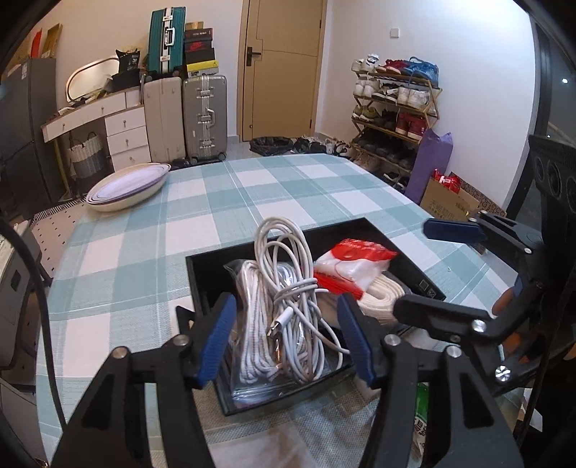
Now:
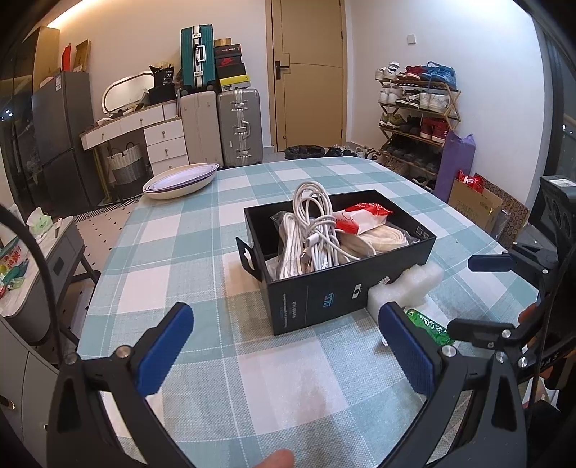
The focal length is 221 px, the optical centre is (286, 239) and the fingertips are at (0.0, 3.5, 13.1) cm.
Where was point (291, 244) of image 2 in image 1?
[253, 316]
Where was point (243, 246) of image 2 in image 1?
[187, 316]
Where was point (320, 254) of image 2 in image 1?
[296, 333]
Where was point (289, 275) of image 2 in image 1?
[253, 370]
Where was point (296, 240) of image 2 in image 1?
[260, 306]
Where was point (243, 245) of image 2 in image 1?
[187, 314]
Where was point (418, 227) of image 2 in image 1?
[422, 280]
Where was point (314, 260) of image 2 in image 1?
[287, 344]
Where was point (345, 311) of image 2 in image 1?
[325, 388]
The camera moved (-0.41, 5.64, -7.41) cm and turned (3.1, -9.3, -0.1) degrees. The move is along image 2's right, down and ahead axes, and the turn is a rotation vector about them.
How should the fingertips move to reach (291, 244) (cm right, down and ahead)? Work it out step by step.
In image 1: (253, 316)
Lens distortion: small
With the camera's turn undone = (253, 316) rotated by (-3.1, 9.3, 0.1) degrees = (289, 329)
Parallax in y = 329 − 244 = 85 px
Pixels from centre = 329 − 239 = 90 px
Depth = (focal length × move down − pixels from centre × move ahead) ÷ parallax = (221 × 5.64 − 90 × (-7.41)) ÷ 85 = (1246.44 − (-666.9)) ÷ 85 = 1913.34 ÷ 85 = 22.5 cm
Right of the camera = (x − centre x) × depth ÷ focal length = (291 − 286) × 22.5 ÷ 221 = 0.5 cm
Down from the camera = (y − centre y) × depth ÷ focal length = (244 − 239) × 22.5 ÷ 221 = 0.5 cm
Offset = (right, down, depth) − fingertips = (0.5, 0.5, 22.5) − (0.0, 3.5, 13.1) = (0.5, -3.0, 9.4) cm
Would the fingertips close on that exact spot? no
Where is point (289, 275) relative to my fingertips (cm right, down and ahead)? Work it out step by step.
In image 1: (253, 370)
Lens distortion: too large to triangulate
Depth ≈ 20.0 cm
Right of the camera = (x − centre x) × depth ÷ focal length = (289 − 286) × 20.0 ÷ 221 = 0.3 cm
Down from the camera = (y − centre y) × depth ÷ focal length = (275 − 239) × 20.0 ÷ 221 = 3.3 cm
Offset = (right, down, depth) − fingertips = (0.3, 3.3, 20.0) − (0.0, 3.5, 13.1) = (0.3, -0.2, 6.9) cm
Would the fingertips close on that exact spot? no
